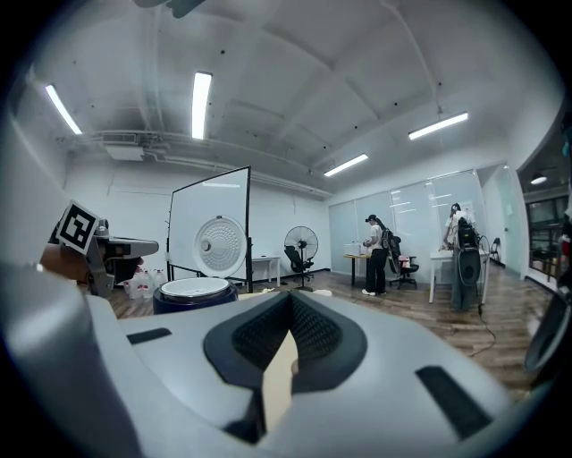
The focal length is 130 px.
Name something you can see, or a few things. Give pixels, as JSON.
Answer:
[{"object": "rice cooker", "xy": [193, 292]}]

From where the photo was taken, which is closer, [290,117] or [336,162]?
[290,117]

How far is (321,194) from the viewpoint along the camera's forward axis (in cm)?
463.6

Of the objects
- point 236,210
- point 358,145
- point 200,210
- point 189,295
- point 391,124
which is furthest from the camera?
point 358,145

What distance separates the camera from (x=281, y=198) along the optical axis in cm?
406.6

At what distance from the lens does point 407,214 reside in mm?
2695

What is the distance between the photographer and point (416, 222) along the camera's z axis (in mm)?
2503

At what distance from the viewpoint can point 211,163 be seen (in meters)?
2.54

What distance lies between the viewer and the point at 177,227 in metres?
1.22

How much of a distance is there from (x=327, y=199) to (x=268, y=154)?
293.0cm

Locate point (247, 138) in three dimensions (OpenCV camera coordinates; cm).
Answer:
(-114.1, -229.9, 306.1)

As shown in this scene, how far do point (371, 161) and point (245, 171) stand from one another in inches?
158.77

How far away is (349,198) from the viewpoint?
13.532ft

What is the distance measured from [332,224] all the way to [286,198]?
1.86 m

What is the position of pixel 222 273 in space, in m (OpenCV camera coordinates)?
(-0.275, 0.191, 0.496)

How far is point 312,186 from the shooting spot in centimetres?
442.0

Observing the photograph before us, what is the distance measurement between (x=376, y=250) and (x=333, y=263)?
2.29m

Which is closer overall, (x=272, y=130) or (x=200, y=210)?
(x=200, y=210)
